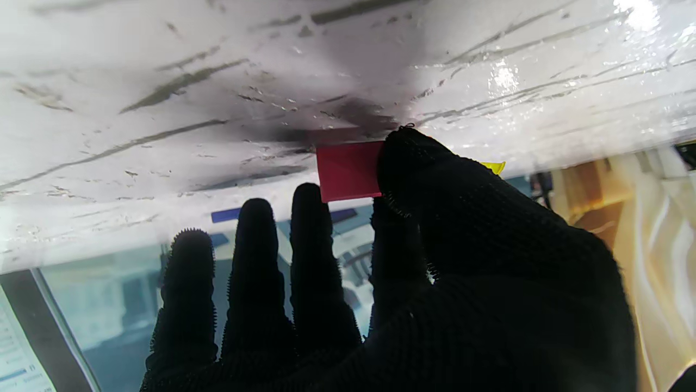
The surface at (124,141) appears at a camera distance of 2.7 in.
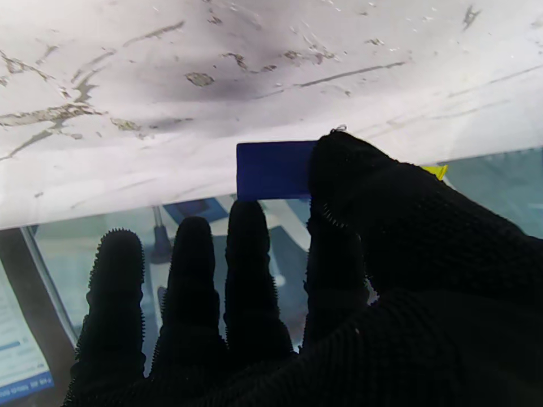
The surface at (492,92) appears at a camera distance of 6.8 in.
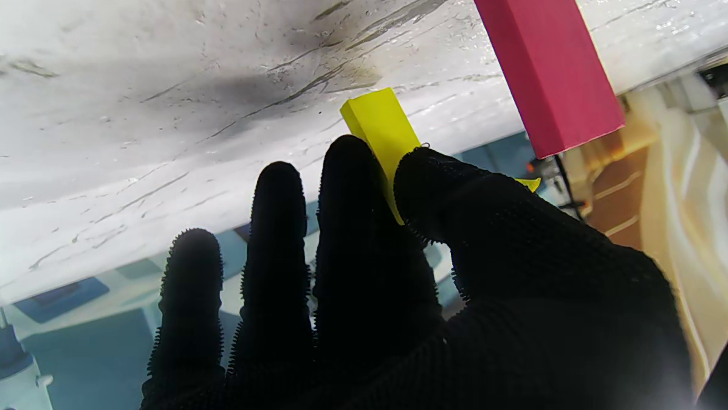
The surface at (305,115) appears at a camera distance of 4.7 in.
